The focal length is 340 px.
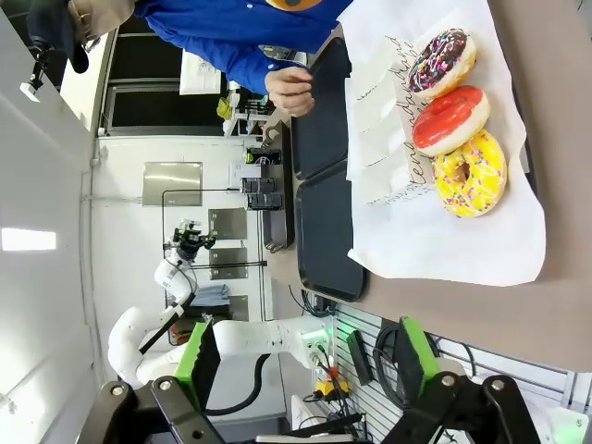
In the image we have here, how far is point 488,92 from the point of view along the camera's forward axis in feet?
0.923

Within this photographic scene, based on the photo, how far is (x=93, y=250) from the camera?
4.001 metres

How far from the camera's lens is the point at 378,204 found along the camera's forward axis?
47.7 cm

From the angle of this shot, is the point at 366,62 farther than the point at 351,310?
No

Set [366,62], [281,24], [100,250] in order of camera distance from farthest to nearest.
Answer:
[100,250]
[281,24]
[366,62]

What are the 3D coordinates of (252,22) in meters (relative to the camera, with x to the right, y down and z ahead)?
(-0.103, -0.477, 0.671)

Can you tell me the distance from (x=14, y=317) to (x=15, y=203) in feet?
3.344

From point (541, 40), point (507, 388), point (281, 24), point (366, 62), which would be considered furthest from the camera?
point (281, 24)

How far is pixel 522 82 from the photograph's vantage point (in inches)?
10.10

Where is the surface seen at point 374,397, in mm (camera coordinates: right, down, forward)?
(211, 459, 816)

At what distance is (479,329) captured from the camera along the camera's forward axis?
33.0cm

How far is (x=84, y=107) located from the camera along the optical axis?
353.5cm

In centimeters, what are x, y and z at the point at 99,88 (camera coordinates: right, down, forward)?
(-266.2, -189.2, 369.4)

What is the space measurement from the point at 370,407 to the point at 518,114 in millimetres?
841

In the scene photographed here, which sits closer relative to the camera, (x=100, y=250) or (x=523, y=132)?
(x=523, y=132)

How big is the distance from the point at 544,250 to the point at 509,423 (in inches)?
8.64

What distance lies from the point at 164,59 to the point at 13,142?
9.109ft

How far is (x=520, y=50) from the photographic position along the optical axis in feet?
0.819

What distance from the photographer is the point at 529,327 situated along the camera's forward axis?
10.43 inches

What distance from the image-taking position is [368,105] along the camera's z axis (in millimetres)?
468

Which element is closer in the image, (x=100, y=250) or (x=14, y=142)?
(x=14, y=142)

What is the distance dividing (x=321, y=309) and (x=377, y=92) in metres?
0.790

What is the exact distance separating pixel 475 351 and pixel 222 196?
4.424 m
